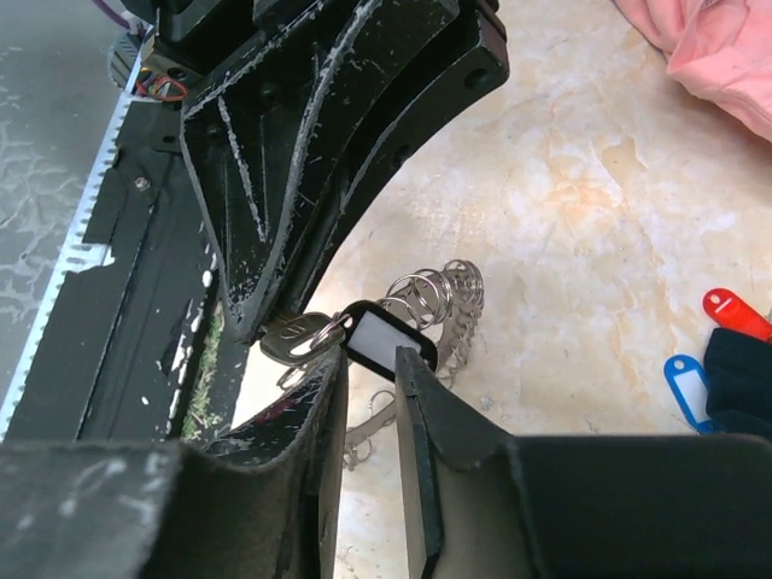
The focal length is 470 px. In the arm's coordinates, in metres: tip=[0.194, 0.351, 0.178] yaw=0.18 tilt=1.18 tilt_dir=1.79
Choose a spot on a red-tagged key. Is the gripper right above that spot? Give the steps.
Red-tagged key: pixel (730, 313)
Where the gripper would land: (379, 368)
Error right in the image ≈ 0.213 m
Error up in the image ≈ 0.054 m
Image right, in the arm's axes = (cos(yaw), sin(yaw)) = (cos(0.18), sin(0.18)) = (0.984, 0.179)
Image up, in the arm's axes = (-sin(yaw), cos(yaw)) = (-0.179, 0.984)
Move = error right * image right + error up * image up = 0.213 * (0.984, 0.179) + 0.054 * (-0.179, 0.984) = (0.200, 0.091) m
New position = tip + move = (0.194, 0.351) + (0.200, 0.091) = (0.394, 0.442) m
Distance to move = sqrt(0.200^2 + 0.091^2) = 0.220 m
Lined up (within 0.02 m)? 0.220 >= 0.02, so no
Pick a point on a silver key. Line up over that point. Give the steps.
Silver key: pixel (282, 340)
Where the gripper would land: (379, 368)
Error right in the image ≈ -0.029 m
Error up in the image ≈ 0.005 m
Image right, in the arm's axes = (cos(yaw), sin(yaw)) = (cos(0.18), sin(0.18)) = (0.984, 0.179)
Image up, in the arm's axes = (-sin(yaw), cos(yaw)) = (-0.179, 0.984)
Move = error right * image right + error up * image up = -0.029 * (0.984, 0.179) + 0.005 * (-0.179, 0.984) = (-0.029, 0.000) m
New position = tip + move = (0.194, 0.351) + (-0.029, 0.000) = (0.165, 0.351) m
Distance to move = sqrt((-0.029)^2 + 0.000^2) = 0.029 m
Lined up already (within 0.02 m)? 0.029 >= 0.02, so no
